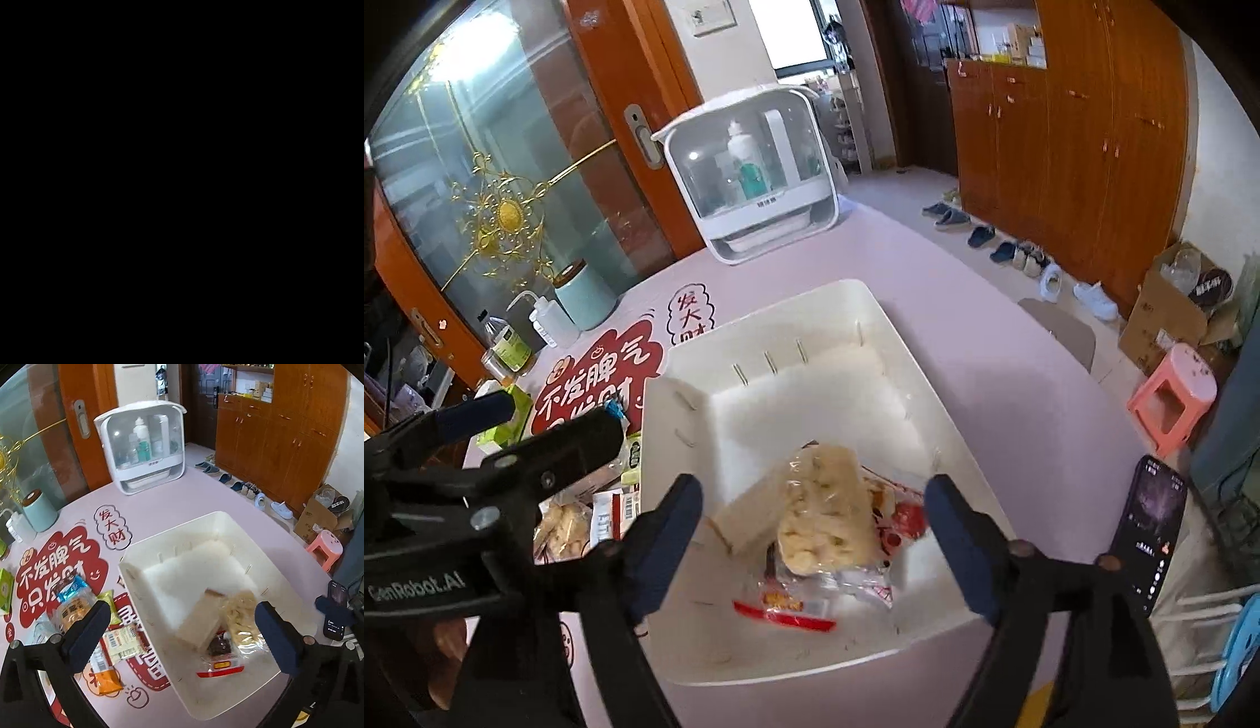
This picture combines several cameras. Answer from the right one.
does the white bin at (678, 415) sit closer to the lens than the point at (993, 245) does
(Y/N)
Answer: Y.
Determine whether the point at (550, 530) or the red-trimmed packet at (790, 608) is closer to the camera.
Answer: The red-trimmed packet at (790, 608).
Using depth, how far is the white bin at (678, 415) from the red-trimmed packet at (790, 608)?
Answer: Roughly 232mm.
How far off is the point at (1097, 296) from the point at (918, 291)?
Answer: Roughly 1428mm.
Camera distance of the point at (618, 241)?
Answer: Roughly 654mm.
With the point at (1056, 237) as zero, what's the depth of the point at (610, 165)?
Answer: Roughly -810mm.
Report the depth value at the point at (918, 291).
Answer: Roughly 435mm.
